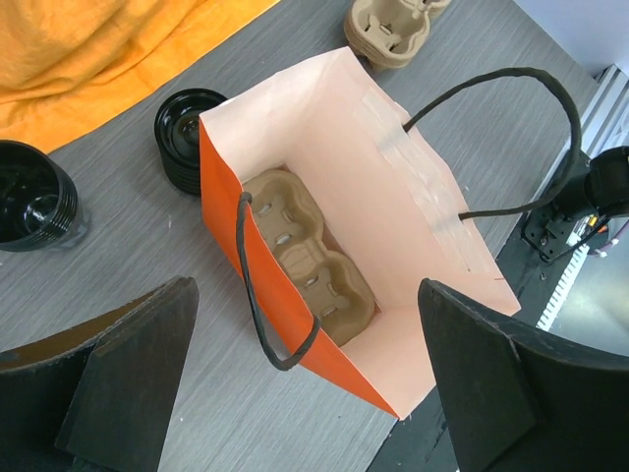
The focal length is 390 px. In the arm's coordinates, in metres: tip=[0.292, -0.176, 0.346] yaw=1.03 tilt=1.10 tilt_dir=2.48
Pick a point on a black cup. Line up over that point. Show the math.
Black cup: pixel (27, 202)
Where the gripper would land: (247, 309)
Error right in the picture: about -0.225 m
Error up in the picture: about 0.103 m
Picture right, in the arm's axes = (cos(yaw), sin(yaw)) = (cos(1.03), sin(1.03)) = (0.515, 0.857)
Picture up, in the arm's axes = (-sin(yaw), cos(yaw)) = (-0.857, 0.515)
Move = error right * picture right + error up * picture up = -0.225 * (0.515, 0.857) + 0.103 * (-0.857, 0.515) = (-0.204, -0.140) m
Goal = tip + move = (0.292, -0.176) + (-0.204, -0.140) = (0.088, -0.316) m
Distance to move = sqrt((-0.204)^2 + (-0.140)^2) = 0.247 m
Lined up to begin with (within 0.02 m)? 0.247 >= 0.02, so no
